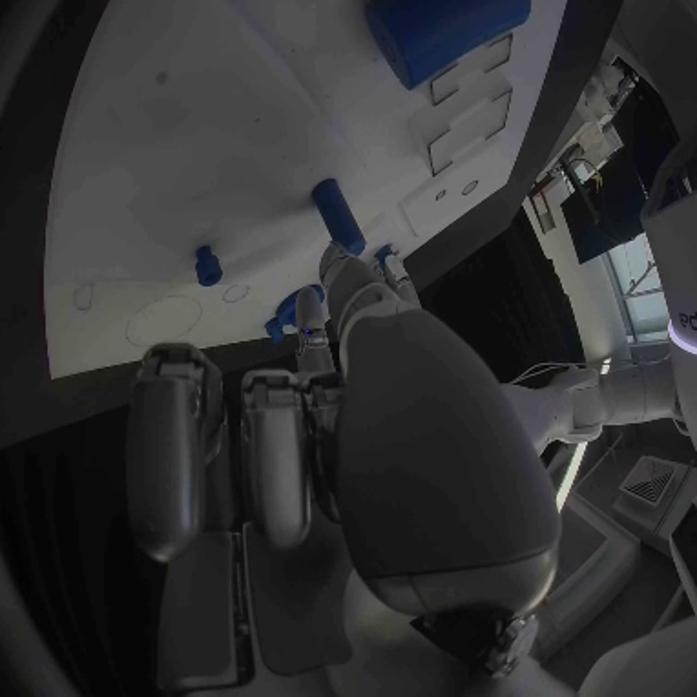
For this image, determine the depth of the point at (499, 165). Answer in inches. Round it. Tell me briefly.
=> The depth of the point at (499, 165) is 9 inches.
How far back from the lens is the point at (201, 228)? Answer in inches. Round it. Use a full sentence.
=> The camera is separated from the point at (201, 228) by 4 inches.
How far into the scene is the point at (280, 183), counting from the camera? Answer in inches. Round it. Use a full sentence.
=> From where the picture was taken, the point at (280, 183) is about 4 inches away.
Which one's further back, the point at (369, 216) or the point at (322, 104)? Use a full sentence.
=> Between the point at (369, 216) and the point at (322, 104), the one lying at greater depth is the point at (369, 216).
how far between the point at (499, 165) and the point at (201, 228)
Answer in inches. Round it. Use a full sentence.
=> The actual distance between the point at (499, 165) and the point at (201, 228) is close to 12 inches.
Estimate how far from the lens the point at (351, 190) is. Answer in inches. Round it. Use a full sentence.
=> The distance from the camera to the point at (351, 190) comes out to 6 inches.
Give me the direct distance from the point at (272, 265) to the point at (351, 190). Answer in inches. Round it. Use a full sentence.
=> The direct distance between the point at (272, 265) and the point at (351, 190) works out to 3 inches.
